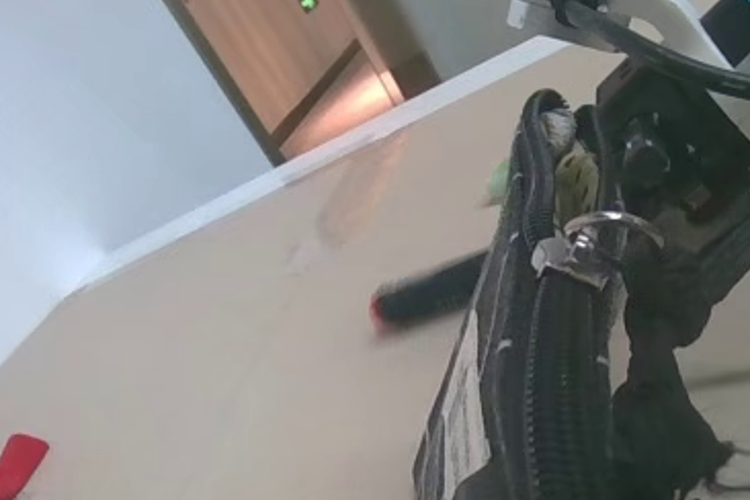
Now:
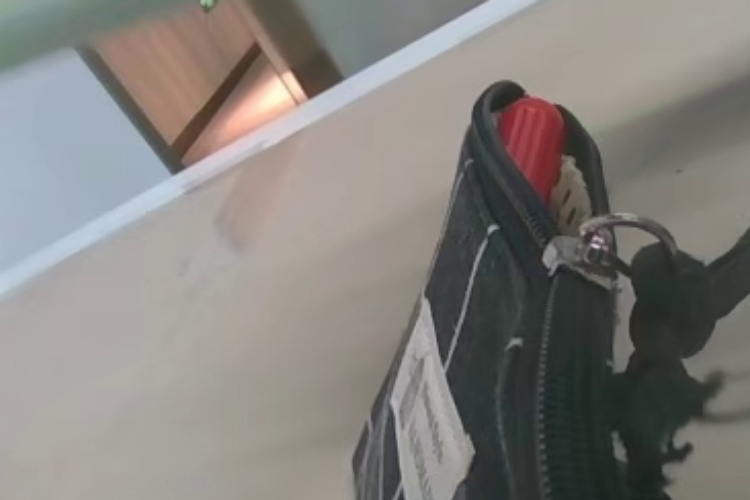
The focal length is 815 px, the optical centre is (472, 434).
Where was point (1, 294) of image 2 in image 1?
[110, 273]
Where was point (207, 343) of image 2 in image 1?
[312, 324]
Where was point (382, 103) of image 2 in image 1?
[488, 100]
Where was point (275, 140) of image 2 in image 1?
[371, 139]
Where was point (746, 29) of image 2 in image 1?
out of view
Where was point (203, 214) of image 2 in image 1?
[308, 202]
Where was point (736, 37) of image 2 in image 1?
out of view
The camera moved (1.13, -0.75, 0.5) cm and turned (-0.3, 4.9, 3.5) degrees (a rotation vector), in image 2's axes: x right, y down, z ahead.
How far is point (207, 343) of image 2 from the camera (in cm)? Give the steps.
Match in image 1: (312, 324)
Lens distortion: small
With the camera's turn undone = (312, 324) rotated by (0.3, -4.9, -3.5) degrees = (231, 330)
Shift in x = 231 - 207 = 24 px
Pixels from centre = 231 - 472 = -241 px
Depth = (focal length * move right - pixels from centre * move ahead) / shift = (815 * 1.13 - (-241) * 0.5) / 24 = (920.95 - (-120.5)) / 24 = 1041.45 / 24 = 43.4 cm
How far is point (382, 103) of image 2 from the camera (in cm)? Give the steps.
Match in image 1: (488, 100)
Lens distortion: small
With the camera's turn undone = (488, 100) rotated by (0.3, -4.9, -3.5) degrees = (398, 96)
Shift in x = 398 - 382 = 16 px
Pixels from centre = 398 - 472 = -74 px
Depth = (focal length * move right - pixels from centre * move ahead) / shift = (815 * 1.13 - (-74) * 0.5) / 16 = (920.95 - (-37)) / 16 = 957.95 / 16 = 59.9 cm
